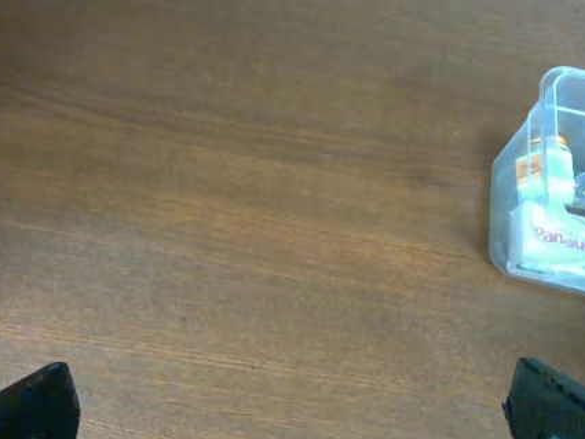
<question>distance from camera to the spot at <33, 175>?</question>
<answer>345 millimeters</answer>
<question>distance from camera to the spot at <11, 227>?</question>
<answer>326 millimeters</answer>
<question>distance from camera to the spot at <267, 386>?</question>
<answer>296 millimeters</answer>
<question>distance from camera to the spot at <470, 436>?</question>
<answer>294 millimeters</answer>
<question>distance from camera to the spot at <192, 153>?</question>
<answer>365 millimeters</answer>
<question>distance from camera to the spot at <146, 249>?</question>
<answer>328 millimeters</answer>
